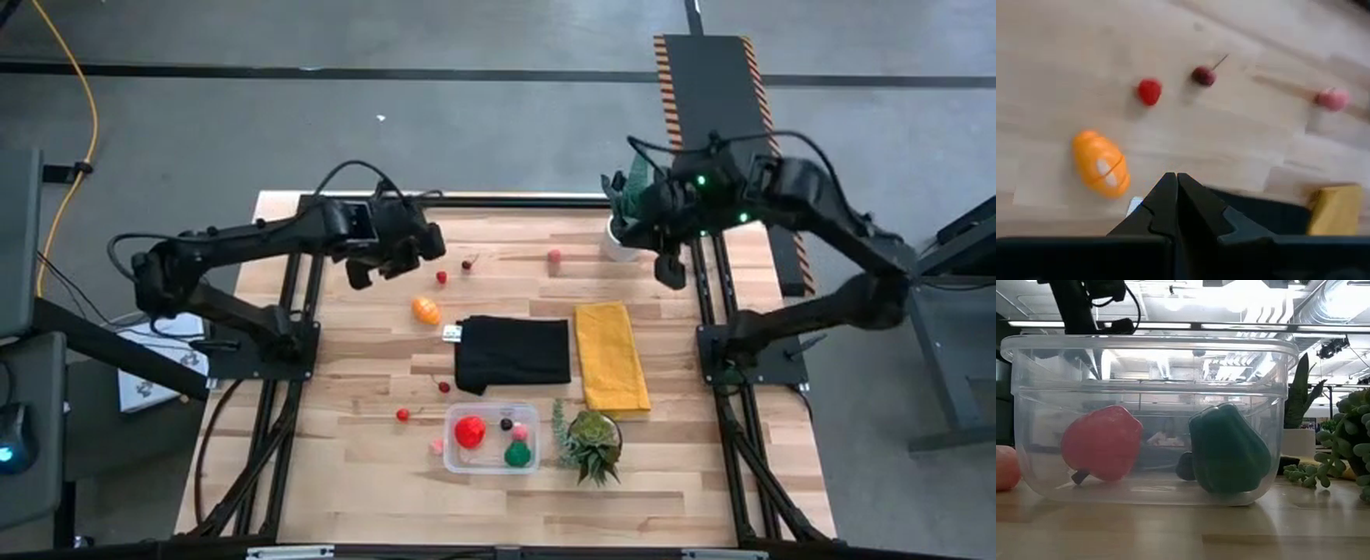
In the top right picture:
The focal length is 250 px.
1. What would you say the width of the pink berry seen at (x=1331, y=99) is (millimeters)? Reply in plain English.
Edge to edge, the pink berry seen at (x=1331, y=99) spans 30 mm.
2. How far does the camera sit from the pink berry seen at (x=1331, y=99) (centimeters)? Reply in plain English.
The pink berry seen at (x=1331, y=99) is at a depth of 34.3 cm.
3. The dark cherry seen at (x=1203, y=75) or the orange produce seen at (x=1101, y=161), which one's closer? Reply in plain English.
Looking at the orange produce seen at (x=1101, y=161) and the dark cherry seen at (x=1203, y=75), the camera sits closer to the orange produce.
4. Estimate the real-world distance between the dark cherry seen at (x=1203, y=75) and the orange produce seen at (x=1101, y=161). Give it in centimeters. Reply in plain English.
The distance of the dark cherry seen at (x=1203, y=75) from the orange produce seen at (x=1101, y=161) is about 13.8 cm.
